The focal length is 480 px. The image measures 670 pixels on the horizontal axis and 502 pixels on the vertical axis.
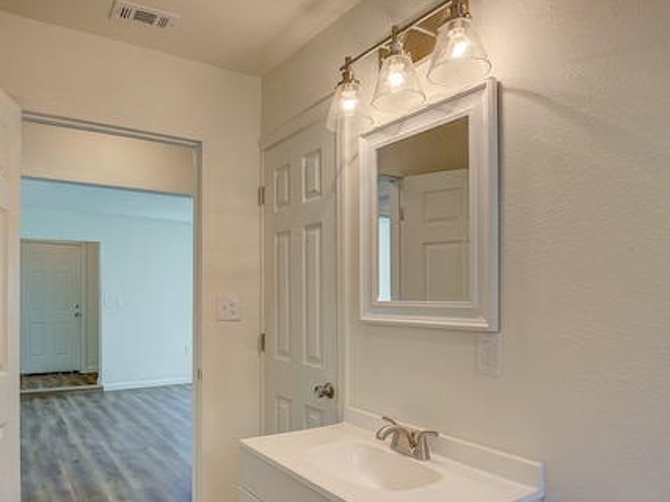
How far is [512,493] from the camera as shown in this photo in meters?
1.21

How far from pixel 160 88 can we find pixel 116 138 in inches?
47.8

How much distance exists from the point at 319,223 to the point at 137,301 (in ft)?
16.1

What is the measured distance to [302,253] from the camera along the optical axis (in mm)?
2127

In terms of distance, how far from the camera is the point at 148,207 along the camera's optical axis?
18.2 ft

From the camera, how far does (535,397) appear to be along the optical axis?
126 centimetres

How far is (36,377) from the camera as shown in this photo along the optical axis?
6.12 metres

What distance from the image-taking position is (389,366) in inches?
66.1

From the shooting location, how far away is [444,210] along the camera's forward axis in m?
1.53

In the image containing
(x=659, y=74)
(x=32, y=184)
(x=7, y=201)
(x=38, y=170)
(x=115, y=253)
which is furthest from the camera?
(x=115, y=253)

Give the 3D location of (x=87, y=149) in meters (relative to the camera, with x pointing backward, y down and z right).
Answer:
(-3.05, -0.67, -1.64)

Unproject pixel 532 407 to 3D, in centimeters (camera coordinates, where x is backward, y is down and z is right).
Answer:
(-127, 40, 50)

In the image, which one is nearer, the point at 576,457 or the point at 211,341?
the point at 576,457

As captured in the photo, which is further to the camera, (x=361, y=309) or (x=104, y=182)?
(x=104, y=182)

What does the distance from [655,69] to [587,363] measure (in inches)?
25.4

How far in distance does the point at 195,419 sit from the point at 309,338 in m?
0.75

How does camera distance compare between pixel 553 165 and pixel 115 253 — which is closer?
pixel 553 165

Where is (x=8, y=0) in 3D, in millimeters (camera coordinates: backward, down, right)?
(-1738, -943, -1233)

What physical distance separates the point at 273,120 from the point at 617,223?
5.40 feet

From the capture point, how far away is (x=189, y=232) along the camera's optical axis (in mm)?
6719

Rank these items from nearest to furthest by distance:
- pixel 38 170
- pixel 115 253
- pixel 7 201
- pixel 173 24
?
pixel 7 201 → pixel 173 24 → pixel 38 170 → pixel 115 253

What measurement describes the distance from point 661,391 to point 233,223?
1.81 m

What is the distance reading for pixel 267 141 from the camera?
2.38 meters
